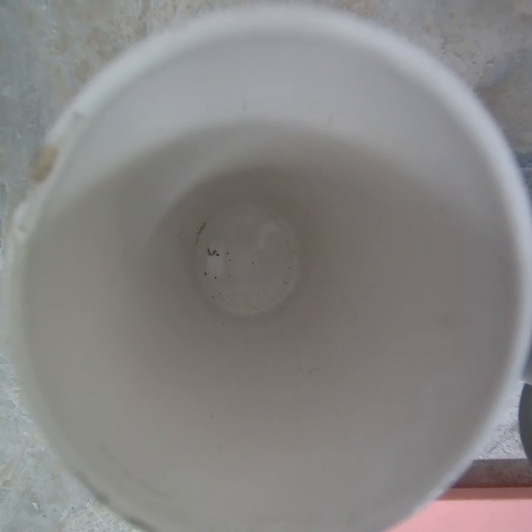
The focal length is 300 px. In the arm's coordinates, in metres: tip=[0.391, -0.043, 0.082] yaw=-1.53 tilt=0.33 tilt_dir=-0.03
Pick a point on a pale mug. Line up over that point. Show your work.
Pale mug: pixel (268, 276)
Where the gripper would land: (236, 355)
Gap right in the picture ≈ 0.015 m
Gap up in the picture ≈ 0.043 m
Picture right, in the arm's axes = (cos(yaw), sin(yaw)) = (cos(-1.53), sin(-1.53)) = (0.041, -0.999)
Picture up, in the arm's axes = (-sin(yaw), cos(yaw)) = (0.999, 0.041)
Move = gap right × picture right + gap up × picture up = 0.015 × (0.041, -0.999) + 0.043 × (0.999, 0.041) = (0.044, -0.013) m
Target = tip + move = (0.391, -0.043) + (0.044, -0.013) = (0.435, -0.056) m
Length of the move = √(0.044² + (-0.013)²) = 0.046 m
Lined up before the move (within 0.02 m)? 0.046 ≥ 0.02, so no
